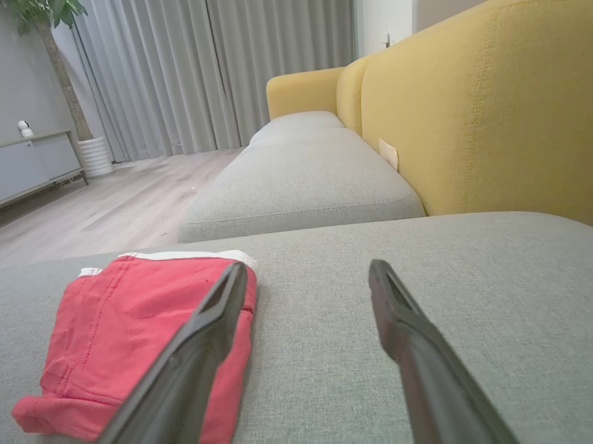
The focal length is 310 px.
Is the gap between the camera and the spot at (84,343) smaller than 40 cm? yes
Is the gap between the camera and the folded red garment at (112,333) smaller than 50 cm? yes
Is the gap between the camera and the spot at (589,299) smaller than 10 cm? no
